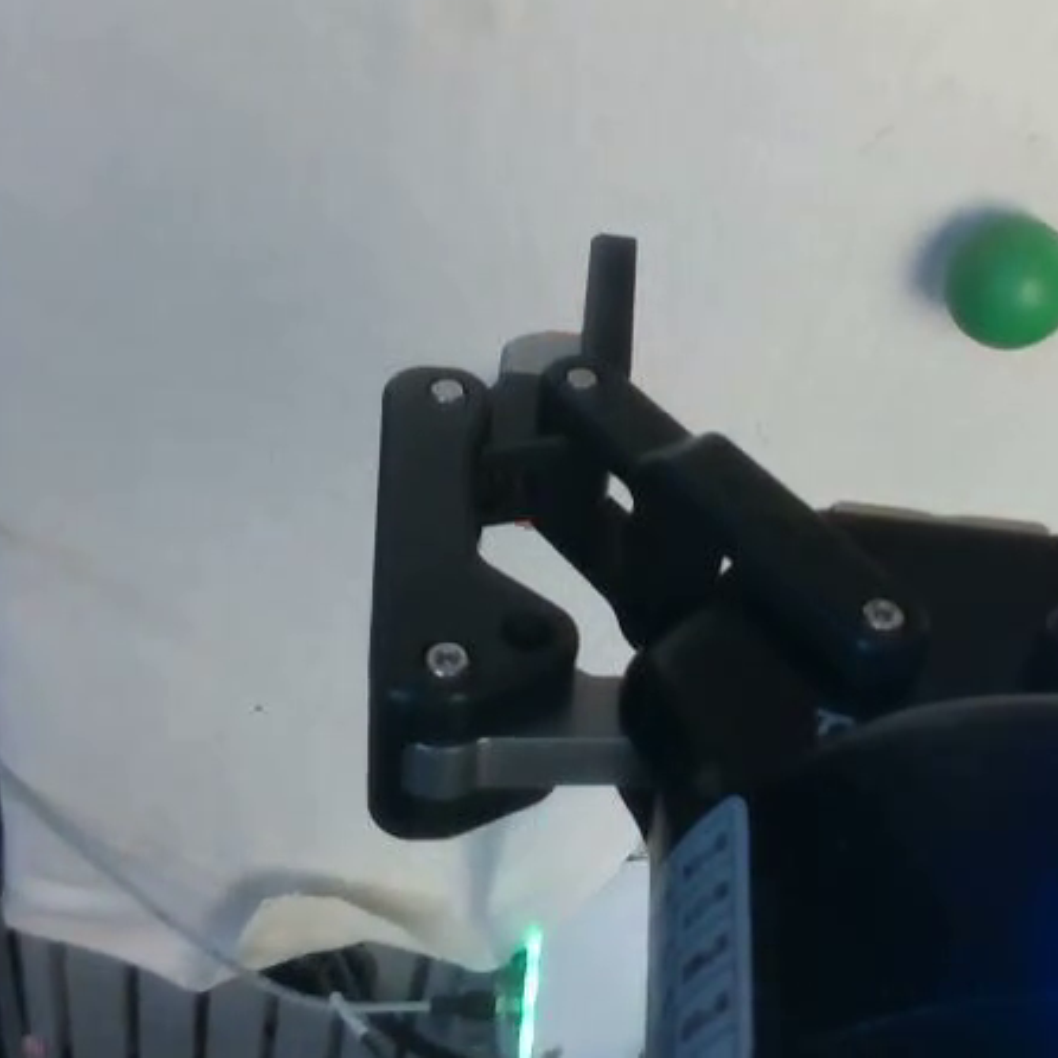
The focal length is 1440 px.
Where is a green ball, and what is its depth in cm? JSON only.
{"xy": [1011, 276], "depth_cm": 46.9}
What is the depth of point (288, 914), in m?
0.75
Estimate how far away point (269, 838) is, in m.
0.74
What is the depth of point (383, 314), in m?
0.52
